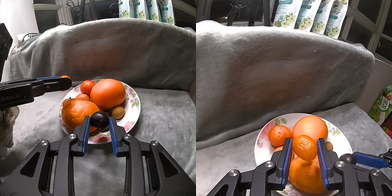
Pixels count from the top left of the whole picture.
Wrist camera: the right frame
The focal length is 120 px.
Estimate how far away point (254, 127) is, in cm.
23.3
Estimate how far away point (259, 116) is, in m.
0.229
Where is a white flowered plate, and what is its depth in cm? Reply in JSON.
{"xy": [260, 147], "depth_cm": 18.1}
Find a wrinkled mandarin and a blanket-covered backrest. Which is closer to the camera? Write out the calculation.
Wrinkled mandarin: at (305, 149), depth ~ 11.1 cm
Blanket-covered backrest: at (248, 69), depth ~ 14.8 cm
Compare the depths: 11.1 < 14.8
Answer: wrinkled mandarin
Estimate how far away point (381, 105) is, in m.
0.618
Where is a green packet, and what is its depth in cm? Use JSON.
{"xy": [385, 102], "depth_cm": 59.8}
